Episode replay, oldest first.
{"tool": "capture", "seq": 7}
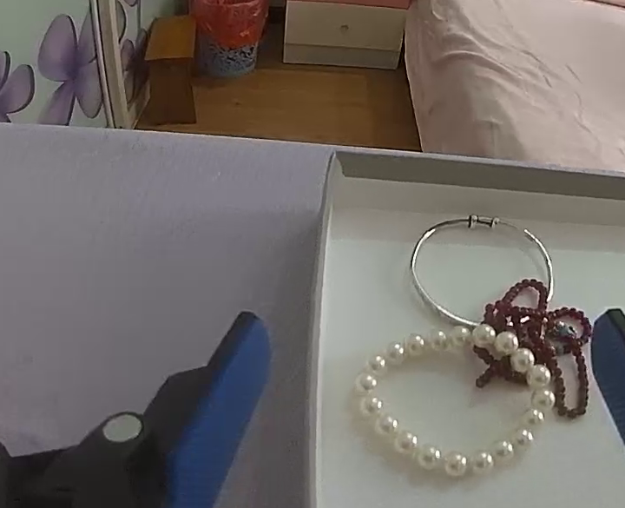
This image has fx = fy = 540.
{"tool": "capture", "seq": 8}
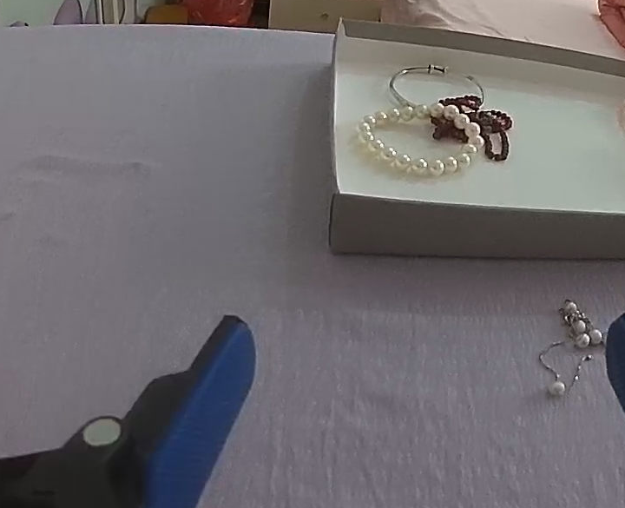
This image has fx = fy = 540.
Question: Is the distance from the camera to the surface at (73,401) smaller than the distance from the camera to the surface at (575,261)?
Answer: yes

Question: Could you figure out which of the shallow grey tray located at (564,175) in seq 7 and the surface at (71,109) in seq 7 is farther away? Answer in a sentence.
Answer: The surface at (71,109) in seq 7 is more distant.

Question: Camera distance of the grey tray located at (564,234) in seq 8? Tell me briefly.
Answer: Somewhere near 9.3 inches.

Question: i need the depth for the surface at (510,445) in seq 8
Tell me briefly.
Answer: Depth: 7.3 inches.

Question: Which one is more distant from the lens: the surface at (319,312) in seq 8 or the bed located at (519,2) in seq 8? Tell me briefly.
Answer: The bed located at (519,2) in seq 8, I'd say.

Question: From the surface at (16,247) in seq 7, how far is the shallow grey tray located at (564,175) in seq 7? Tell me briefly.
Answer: 11.5 inches or so.

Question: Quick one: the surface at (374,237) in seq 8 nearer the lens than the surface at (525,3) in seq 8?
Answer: yes

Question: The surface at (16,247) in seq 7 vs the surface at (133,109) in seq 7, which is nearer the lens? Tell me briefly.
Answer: Going with the surface at (16,247) in seq 7.

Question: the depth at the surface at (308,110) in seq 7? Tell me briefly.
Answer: 66.1 inches or so.

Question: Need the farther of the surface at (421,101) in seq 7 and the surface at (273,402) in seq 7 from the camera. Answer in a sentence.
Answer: The surface at (421,101) in seq 7 is further away.

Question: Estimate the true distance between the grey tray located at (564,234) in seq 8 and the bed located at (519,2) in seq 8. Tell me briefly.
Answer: Somewhere around 59.8 inches.

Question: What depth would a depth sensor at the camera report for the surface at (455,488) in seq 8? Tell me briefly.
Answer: 6.8 inches, roughly.

